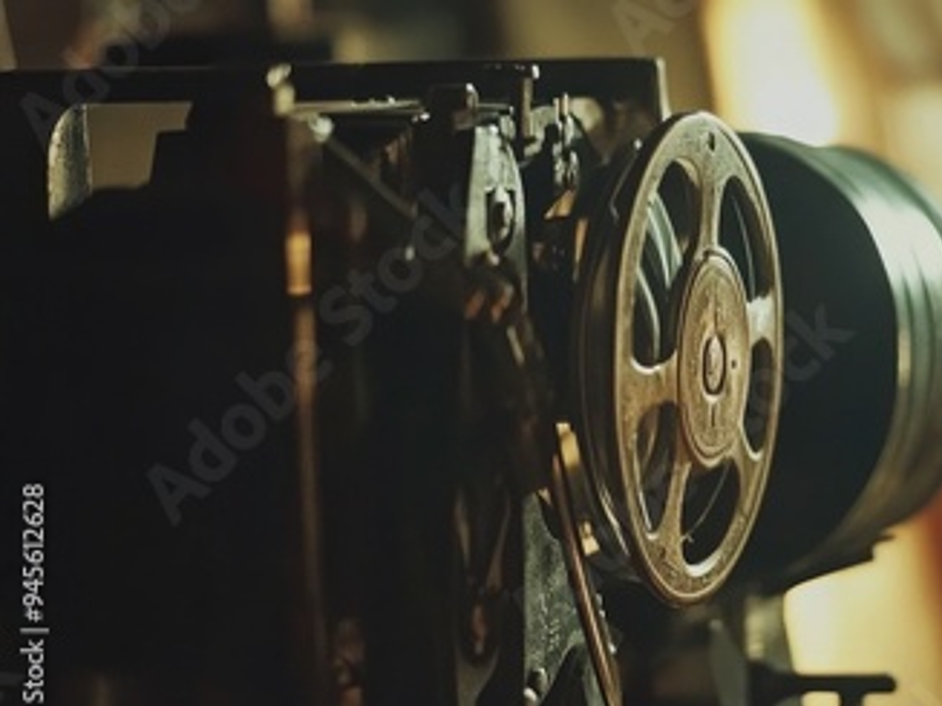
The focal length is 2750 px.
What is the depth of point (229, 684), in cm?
88.6
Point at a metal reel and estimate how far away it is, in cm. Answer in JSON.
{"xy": [678, 361], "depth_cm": 96.4}
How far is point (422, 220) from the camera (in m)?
0.889
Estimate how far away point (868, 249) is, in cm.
117.1
